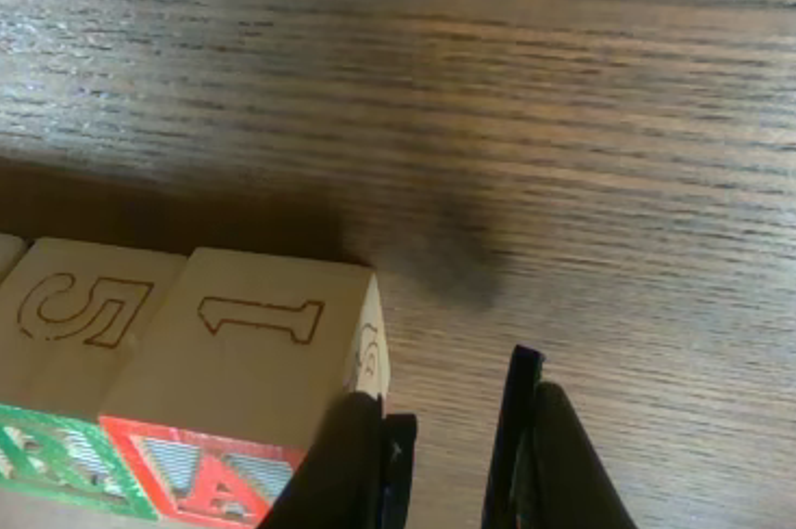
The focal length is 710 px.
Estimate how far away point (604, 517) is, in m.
0.061
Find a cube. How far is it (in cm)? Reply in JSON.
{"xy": [14, 389], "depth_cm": 9.5}
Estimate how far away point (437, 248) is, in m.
0.101
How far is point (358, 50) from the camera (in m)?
0.082
